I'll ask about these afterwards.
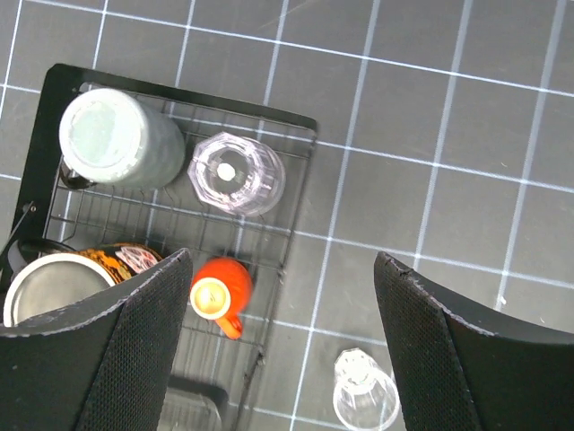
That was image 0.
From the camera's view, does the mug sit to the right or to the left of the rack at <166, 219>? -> Left.
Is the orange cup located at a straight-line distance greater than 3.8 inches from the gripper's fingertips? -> Yes.
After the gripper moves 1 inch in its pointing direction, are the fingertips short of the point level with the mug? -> Yes.
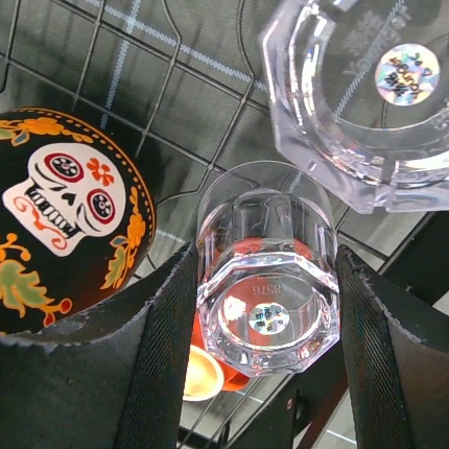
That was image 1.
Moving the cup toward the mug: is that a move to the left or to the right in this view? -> Left.
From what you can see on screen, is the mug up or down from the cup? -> Up.
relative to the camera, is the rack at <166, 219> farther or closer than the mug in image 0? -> Farther.
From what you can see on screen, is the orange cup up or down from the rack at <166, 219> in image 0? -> Down.
